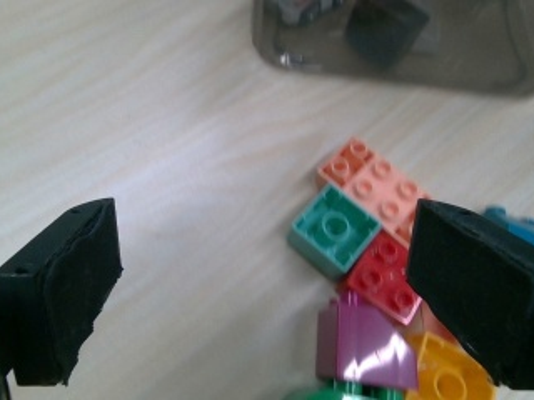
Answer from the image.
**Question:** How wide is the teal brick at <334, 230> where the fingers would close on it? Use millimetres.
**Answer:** 33 mm wide.

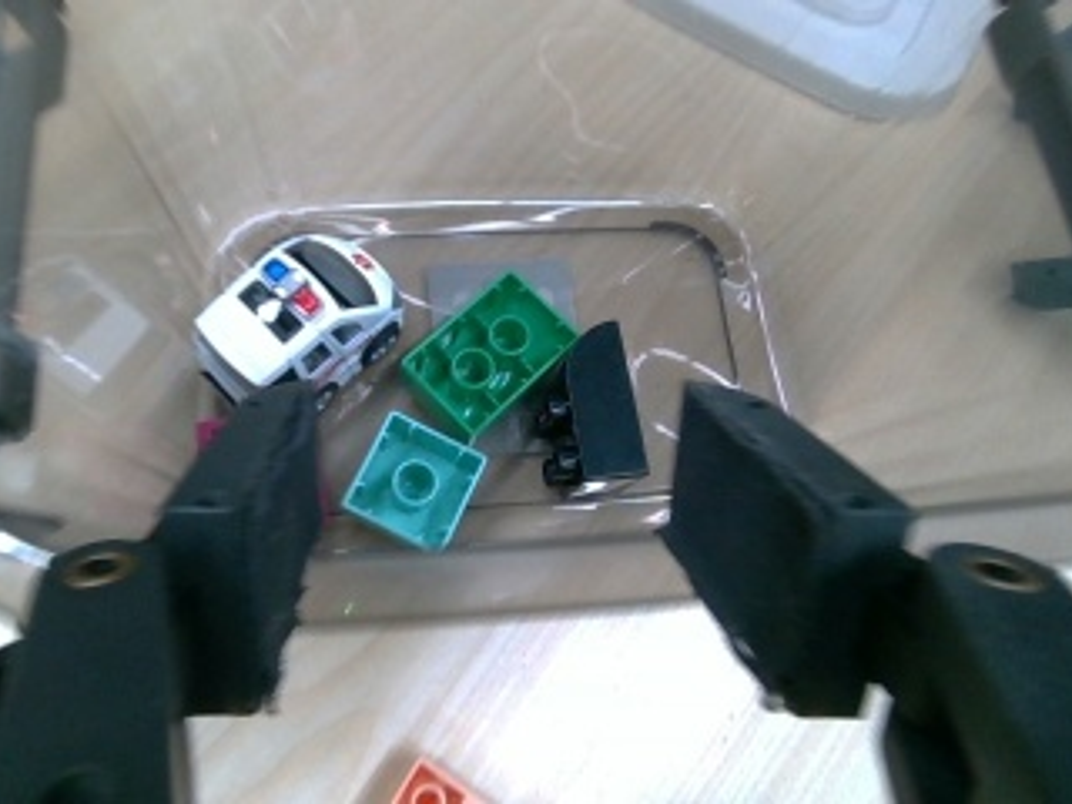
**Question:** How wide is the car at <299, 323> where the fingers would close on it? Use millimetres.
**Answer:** 63 mm wide.

